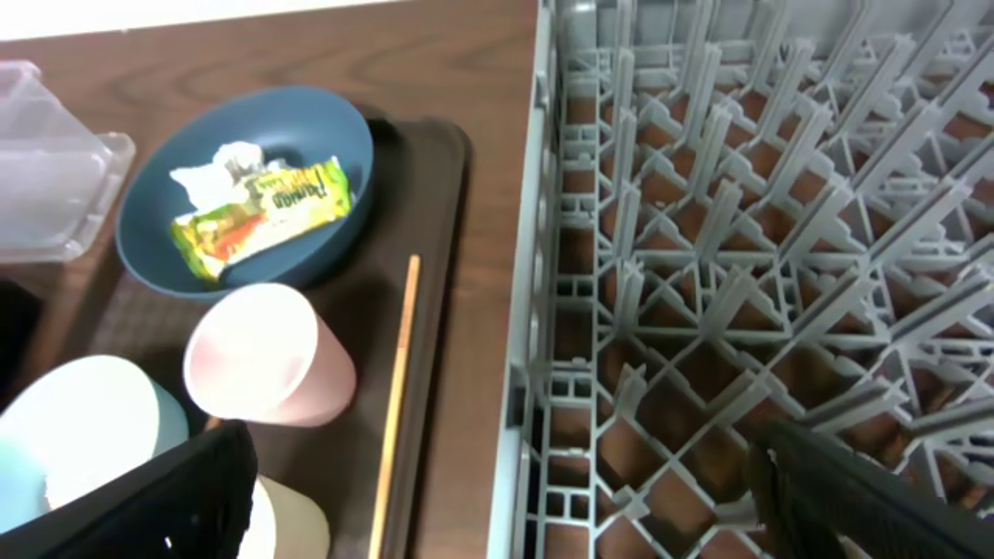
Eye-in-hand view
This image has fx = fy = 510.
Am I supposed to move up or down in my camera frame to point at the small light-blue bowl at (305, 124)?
up

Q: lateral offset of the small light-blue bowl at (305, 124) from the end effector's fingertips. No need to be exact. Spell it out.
one hundred sixty-two millimetres left

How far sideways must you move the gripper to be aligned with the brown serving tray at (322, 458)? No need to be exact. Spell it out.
one hundred eleven millimetres left

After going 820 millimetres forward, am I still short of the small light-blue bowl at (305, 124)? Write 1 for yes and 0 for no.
0

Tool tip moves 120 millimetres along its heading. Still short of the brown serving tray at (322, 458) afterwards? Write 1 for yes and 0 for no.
1

